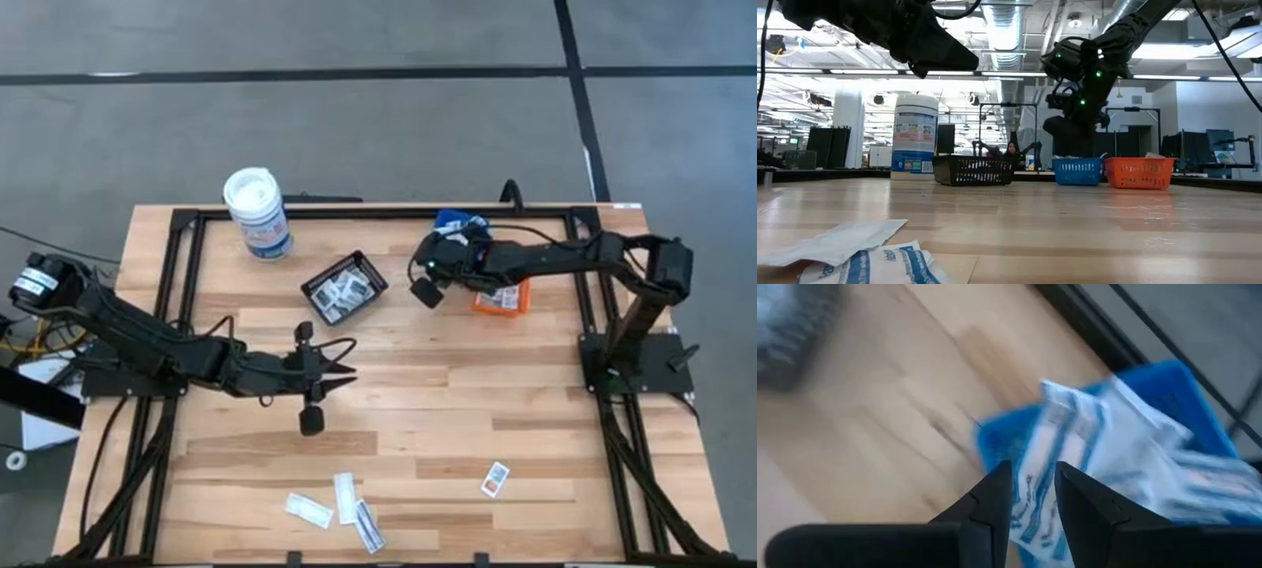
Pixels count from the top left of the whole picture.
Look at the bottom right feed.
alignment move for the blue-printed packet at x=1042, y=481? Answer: Adjust 5 mm right and 15 mm down.
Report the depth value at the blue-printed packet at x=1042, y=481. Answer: Approximately 128 mm.
